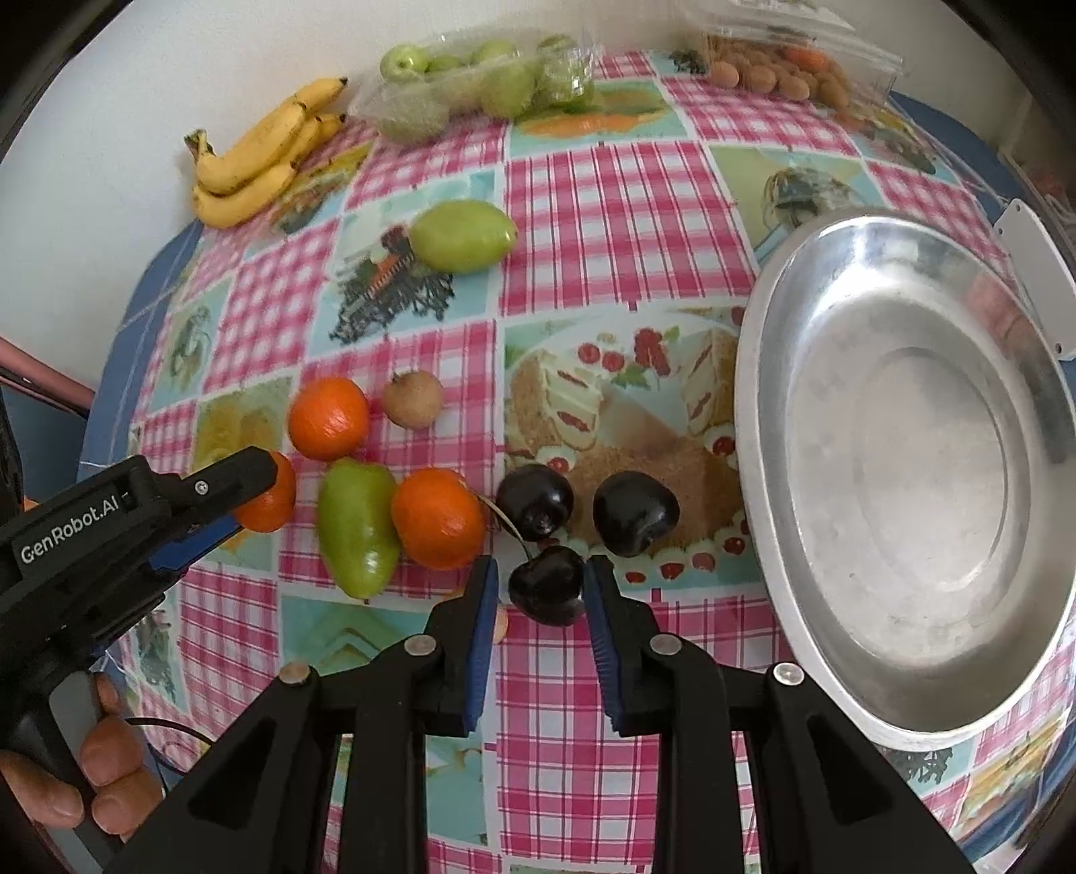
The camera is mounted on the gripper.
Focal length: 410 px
I'm about to grab the dark cherry @ column 637, row 511. How wide is it?
Answer: The width across the dark cherry @ column 637, row 511 works out to 2.7 centimeters.
The green fruit @ column 356, row 535 — depth?
Answer: In camera coordinates, the green fruit @ column 356, row 535 has a depth of 14.1 centimeters.
Quick one: depth of the dark cherry @ column 637, row 511?
Answer: The camera depth at the dark cherry @ column 637, row 511 is 13.0 centimeters.
